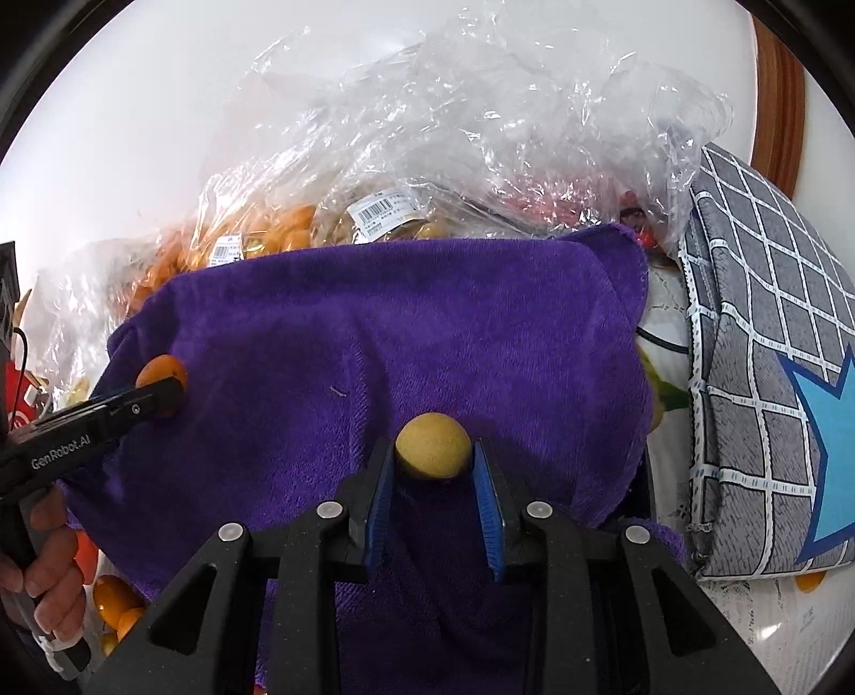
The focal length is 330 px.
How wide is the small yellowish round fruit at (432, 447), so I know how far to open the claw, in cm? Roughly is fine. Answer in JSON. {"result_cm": 3}
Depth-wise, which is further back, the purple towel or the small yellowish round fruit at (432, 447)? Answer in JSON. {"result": "purple towel"}
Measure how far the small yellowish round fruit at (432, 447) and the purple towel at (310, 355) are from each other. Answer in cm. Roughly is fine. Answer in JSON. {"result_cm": 10}
